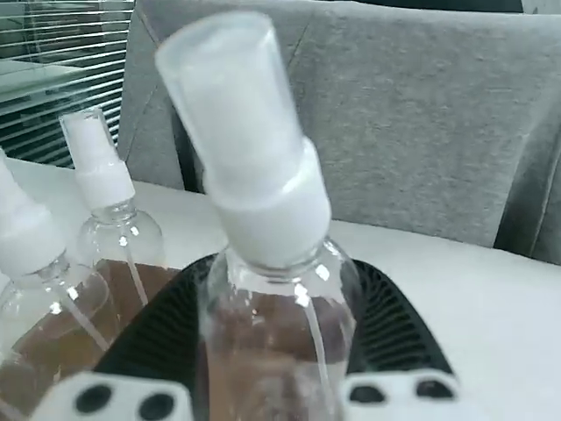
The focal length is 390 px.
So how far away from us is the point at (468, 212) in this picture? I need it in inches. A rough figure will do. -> 14 inches
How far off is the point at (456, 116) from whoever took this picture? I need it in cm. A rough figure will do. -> 32 centimeters
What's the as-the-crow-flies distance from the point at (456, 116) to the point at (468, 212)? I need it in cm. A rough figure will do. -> 10 centimeters
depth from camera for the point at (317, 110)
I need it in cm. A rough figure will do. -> 35 centimeters
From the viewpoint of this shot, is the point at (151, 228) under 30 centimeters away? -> yes
